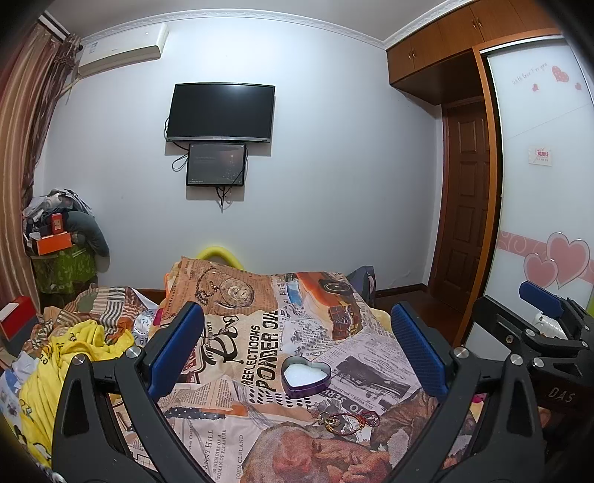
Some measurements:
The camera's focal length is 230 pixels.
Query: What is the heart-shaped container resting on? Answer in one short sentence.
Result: The heart-shaped container is on the bed.
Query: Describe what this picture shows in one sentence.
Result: A gripper with blue pads reaches over a bed with a newspaper-print cover in a bedroom, with a heart-shaped container on the bed and two black screens on the far wall.
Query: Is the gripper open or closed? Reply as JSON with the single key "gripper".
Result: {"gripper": "open"}
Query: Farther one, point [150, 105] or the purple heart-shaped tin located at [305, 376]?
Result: Point [150, 105] is further.
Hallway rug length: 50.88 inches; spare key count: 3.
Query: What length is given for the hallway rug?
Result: 50.88 inches
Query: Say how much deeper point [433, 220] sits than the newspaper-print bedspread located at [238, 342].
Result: My estimate is 5.2 feet.
